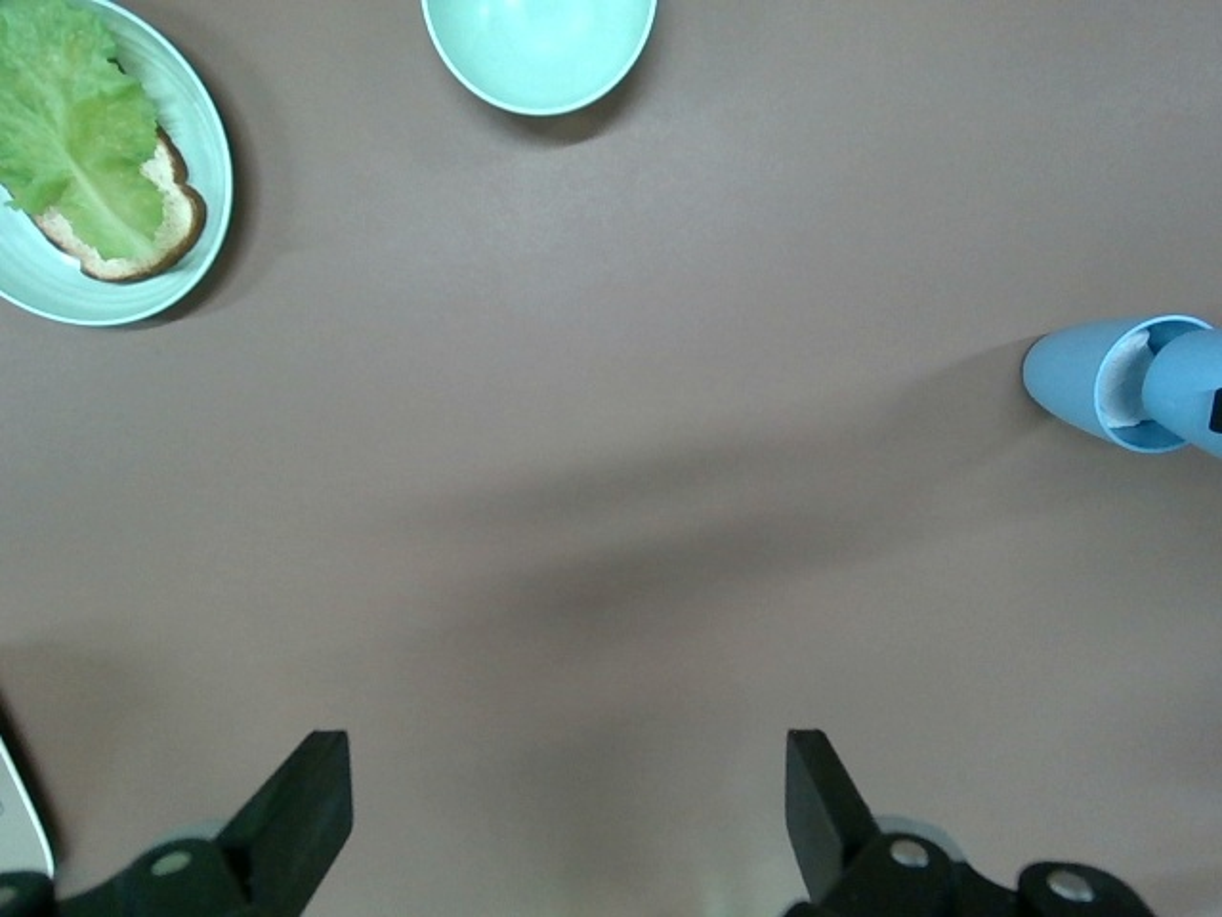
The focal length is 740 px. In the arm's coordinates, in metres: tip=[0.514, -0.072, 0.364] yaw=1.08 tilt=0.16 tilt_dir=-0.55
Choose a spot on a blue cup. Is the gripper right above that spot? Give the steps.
Blue cup: at (1083, 371)
Where the gripper would land: (606, 425)
Error right in the image ~ 0.290 m
Error up in the image ~ 0.041 m
Image right, in the arm's axes = (cos(yaw), sin(yaw)) = (cos(1.08), sin(1.08)) = (0.471, 0.882)
Image up, in the arm's axes = (-sin(yaw), cos(yaw)) = (-0.882, 0.471)
Move = error right * image right + error up * image up = 0.290 * (0.471, 0.882) + 0.041 * (-0.882, 0.471) = (0.100, 0.275) m
Target = tip + move = (0.514, -0.072) + (0.100, 0.275) = (0.614, 0.203) m
Length of the move = sqrt(0.100**2 + 0.275**2) = 0.293 m
Lined up (within 0.02 m)? 0.293 >= 0.02, so no
